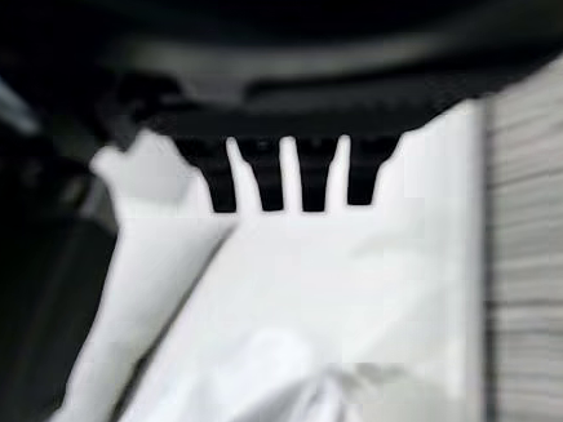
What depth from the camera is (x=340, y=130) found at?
0.073 metres

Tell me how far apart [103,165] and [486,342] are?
0.793 m

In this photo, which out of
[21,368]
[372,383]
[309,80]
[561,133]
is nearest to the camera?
[309,80]

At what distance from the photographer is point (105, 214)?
9.8cm

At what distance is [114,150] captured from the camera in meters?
0.078

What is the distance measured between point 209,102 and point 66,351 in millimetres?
87

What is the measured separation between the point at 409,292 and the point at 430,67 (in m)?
0.319

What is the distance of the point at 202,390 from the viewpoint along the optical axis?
0.341 meters

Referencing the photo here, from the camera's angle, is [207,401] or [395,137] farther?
[207,401]

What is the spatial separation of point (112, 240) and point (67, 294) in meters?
0.018

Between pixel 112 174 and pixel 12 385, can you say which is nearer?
pixel 12 385

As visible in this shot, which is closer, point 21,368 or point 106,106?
point 106,106

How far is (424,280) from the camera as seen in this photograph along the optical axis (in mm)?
353

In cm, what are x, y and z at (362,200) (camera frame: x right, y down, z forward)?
(2.8, -0.4, 13.5)

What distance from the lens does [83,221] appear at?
91 mm

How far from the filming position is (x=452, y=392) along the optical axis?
319mm

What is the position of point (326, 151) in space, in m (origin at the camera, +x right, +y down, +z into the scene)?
(0.012, -0.016, 0.106)

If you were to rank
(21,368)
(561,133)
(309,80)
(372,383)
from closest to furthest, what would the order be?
1. (309,80)
2. (21,368)
3. (372,383)
4. (561,133)

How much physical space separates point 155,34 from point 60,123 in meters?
0.030

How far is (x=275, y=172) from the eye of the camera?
113 mm

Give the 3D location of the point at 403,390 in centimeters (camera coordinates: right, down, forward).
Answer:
(9.4, 13.9, 29.1)

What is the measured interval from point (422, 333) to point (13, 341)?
0.307m

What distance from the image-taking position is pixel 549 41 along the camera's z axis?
0.052 metres
